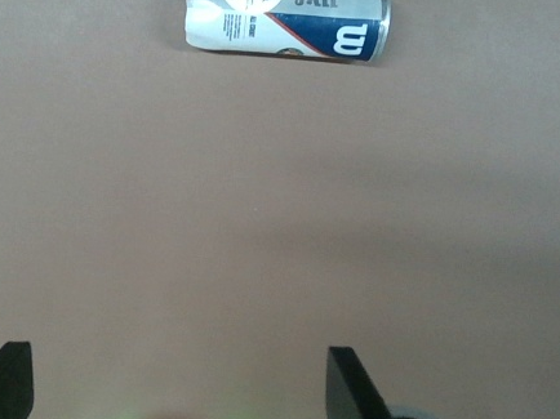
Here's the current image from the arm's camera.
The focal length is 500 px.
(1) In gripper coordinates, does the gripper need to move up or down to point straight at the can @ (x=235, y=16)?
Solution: Up
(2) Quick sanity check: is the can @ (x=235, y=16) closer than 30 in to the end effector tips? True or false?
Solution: True
